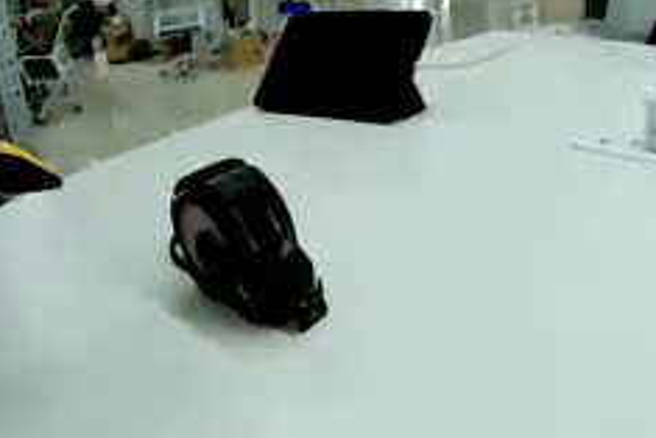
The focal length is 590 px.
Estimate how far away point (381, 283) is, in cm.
36.8
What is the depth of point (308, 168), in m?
0.559
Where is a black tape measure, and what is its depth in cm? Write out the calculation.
Pixel: (238, 246)
Edge pixels: (202, 171), (270, 324)
Apparent size = sqrt((270 - 202)^2 + (324 - 171)^2) = 167 px
Actual size ≈ 9.6 cm
Distance = focal length * actual size / apparent size = 590 * 9.6 / 167 = 33.9 cm
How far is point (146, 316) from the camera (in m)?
0.350
